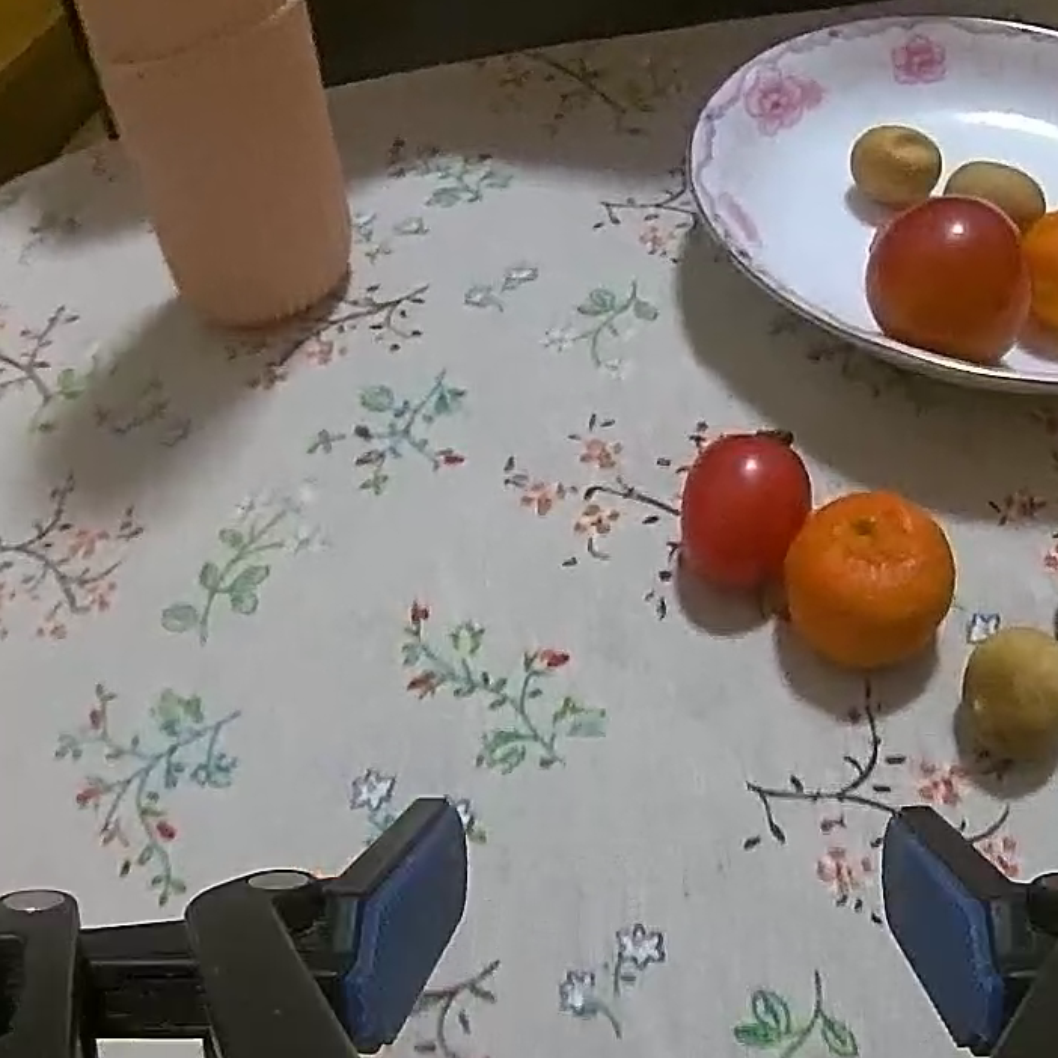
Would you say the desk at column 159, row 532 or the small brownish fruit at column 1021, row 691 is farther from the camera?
desk
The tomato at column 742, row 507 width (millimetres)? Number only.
27
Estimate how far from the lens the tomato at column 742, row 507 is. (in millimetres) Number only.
235
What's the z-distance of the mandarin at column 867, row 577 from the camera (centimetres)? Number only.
22.1
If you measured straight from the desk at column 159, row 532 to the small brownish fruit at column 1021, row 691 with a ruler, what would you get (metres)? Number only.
0.207
